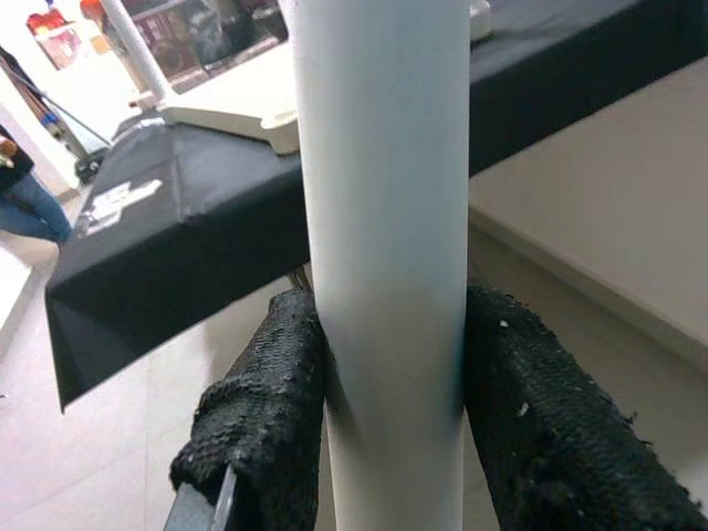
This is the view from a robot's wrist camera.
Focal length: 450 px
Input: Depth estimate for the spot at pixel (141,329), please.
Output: 50.0 centimetres
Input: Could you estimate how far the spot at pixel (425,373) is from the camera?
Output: 7.8 centimetres
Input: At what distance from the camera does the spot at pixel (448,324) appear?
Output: 7.7 centimetres
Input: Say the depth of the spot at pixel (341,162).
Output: 6.9 centimetres
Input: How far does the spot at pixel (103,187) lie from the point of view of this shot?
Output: 71.3 centimetres
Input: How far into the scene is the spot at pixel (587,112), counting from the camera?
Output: 53.7 centimetres
